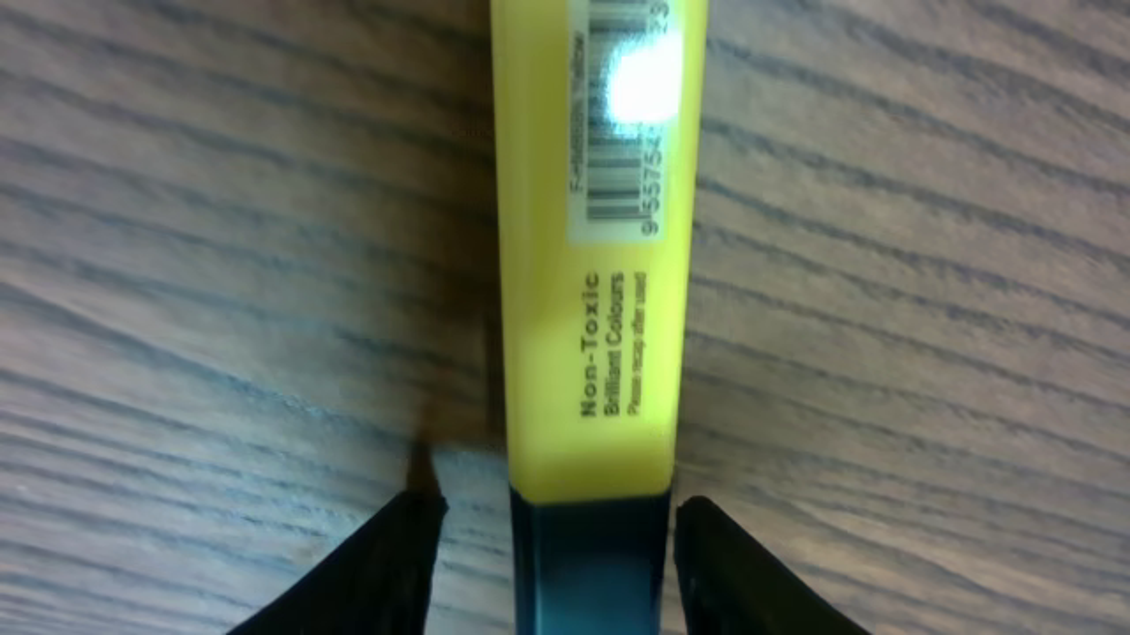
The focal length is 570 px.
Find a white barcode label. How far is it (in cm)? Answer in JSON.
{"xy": [625, 43], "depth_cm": 6.2}
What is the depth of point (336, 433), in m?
0.09
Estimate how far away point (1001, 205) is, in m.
0.09
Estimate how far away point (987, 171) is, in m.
0.09
